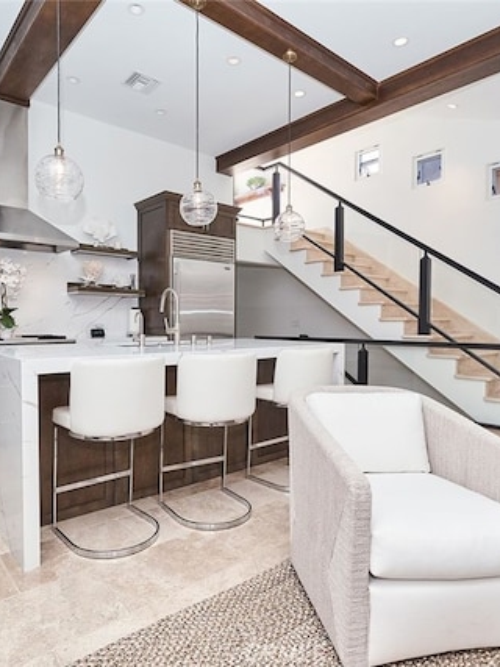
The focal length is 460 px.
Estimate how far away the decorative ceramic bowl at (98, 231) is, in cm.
518.2
